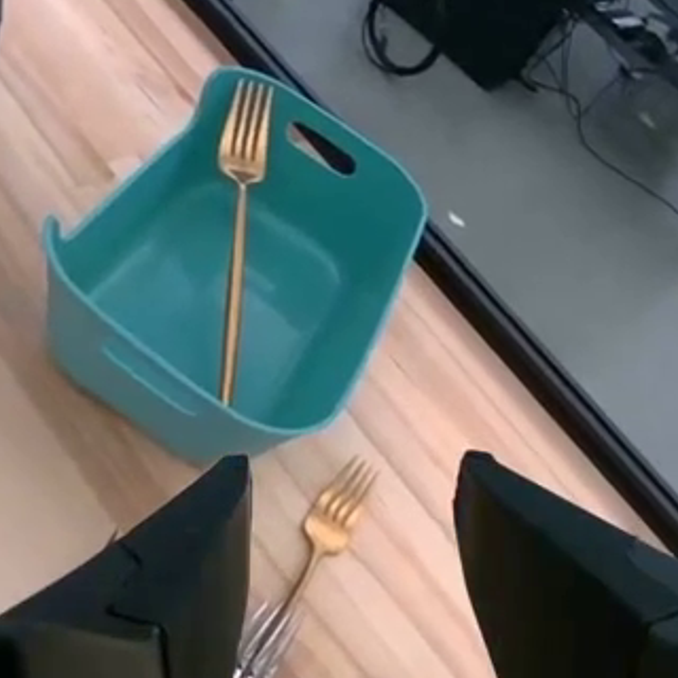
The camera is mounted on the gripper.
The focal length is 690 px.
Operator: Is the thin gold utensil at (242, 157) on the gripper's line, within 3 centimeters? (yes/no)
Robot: no
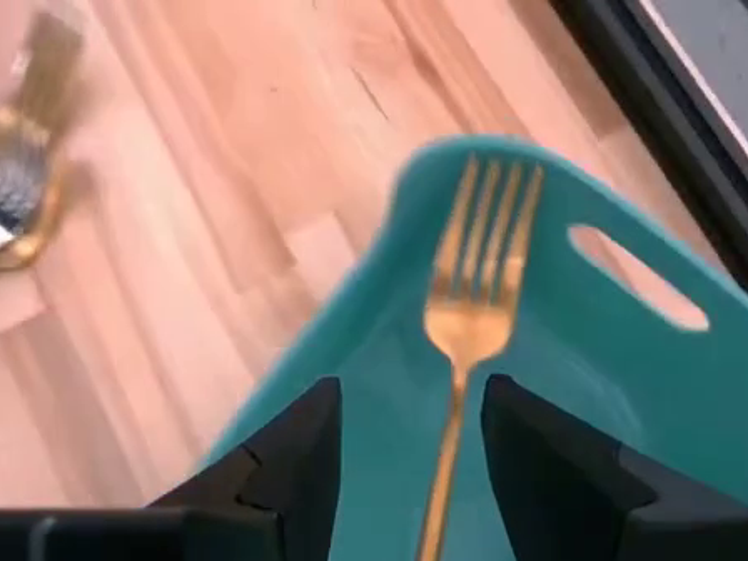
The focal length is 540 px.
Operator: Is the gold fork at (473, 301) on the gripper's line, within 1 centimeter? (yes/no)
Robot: no
